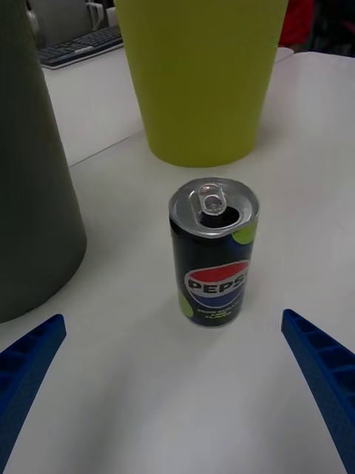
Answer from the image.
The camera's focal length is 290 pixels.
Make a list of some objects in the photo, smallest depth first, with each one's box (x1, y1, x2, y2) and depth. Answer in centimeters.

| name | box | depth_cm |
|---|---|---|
| black pepsi can | [169, 178, 259, 327] | 16.4 |
| dark green cylinder | [0, 0, 87, 322] | 22.4 |
| yellow-green bucket | [116, 0, 287, 167] | 29.4 |
| black keyboard | [38, 27, 124, 69] | 79.1 |

